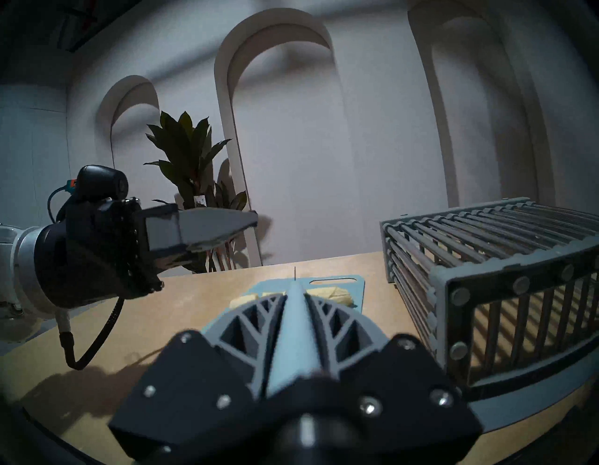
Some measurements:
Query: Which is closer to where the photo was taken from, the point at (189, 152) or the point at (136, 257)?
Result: The point at (136, 257)
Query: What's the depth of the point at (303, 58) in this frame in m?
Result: 1.46 m
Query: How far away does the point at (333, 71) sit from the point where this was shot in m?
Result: 1.43 m
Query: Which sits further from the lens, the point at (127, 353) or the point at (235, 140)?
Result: The point at (235, 140)
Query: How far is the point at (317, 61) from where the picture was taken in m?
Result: 1.44 m
